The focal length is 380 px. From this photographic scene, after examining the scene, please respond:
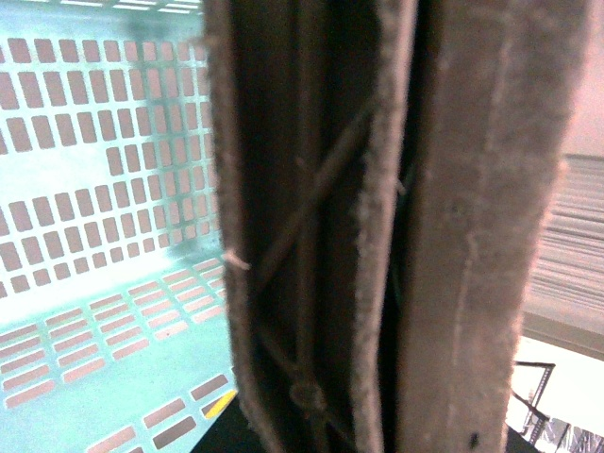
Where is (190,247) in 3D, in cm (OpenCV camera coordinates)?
(-10.2, 1.5, 34.6)

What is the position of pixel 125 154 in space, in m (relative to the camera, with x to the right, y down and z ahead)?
(-0.133, -0.058, 0.282)

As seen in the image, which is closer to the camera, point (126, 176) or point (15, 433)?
point (15, 433)

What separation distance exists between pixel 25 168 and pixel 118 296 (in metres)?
0.115

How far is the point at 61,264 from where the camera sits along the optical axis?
0.929 ft

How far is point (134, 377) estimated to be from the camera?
0.243 m

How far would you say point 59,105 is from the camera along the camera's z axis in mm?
247

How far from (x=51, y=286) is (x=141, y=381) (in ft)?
0.365

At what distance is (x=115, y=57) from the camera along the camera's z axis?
0.836 feet

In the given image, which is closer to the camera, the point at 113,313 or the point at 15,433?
the point at 15,433

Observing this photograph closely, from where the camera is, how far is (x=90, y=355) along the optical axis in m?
0.255

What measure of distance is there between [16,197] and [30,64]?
86mm

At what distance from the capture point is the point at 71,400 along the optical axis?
0.746 ft

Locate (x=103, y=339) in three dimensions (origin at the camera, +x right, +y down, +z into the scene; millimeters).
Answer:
(-142, 77, 267)

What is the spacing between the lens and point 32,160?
248 millimetres

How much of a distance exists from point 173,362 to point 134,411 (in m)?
0.038

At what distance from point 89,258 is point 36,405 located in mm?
109

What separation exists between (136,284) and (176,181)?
0.093m

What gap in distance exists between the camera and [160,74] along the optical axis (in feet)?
0.907

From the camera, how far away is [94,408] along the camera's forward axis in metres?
0.224
